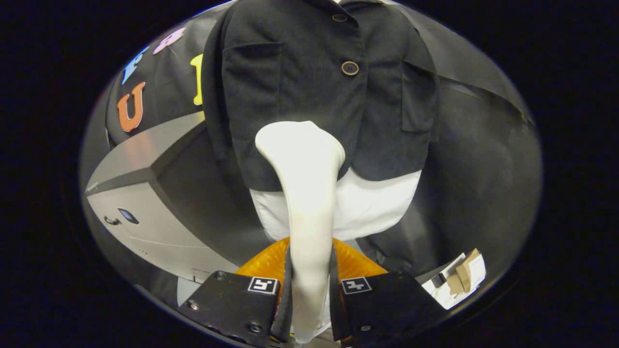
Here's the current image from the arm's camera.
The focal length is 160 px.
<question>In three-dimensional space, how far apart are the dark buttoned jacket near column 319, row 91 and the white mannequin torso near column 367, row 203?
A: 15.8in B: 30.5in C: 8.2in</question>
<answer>C</answer>
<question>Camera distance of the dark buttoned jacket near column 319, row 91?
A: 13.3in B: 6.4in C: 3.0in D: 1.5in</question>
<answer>B</answer>
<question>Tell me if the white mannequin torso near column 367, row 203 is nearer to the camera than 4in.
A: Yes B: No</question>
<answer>B</answer>
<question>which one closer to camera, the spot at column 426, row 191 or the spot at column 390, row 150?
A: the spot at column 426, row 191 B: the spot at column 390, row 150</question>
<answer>B</answer>
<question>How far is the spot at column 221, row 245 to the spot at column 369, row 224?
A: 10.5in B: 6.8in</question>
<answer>A</answer>
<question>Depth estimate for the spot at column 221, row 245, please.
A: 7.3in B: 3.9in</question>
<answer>A</answer>
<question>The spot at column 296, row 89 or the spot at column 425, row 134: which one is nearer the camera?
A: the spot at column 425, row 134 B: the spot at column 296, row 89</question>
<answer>B</answer>
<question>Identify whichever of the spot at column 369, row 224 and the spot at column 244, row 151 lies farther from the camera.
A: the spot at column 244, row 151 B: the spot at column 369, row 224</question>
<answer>B</answer>
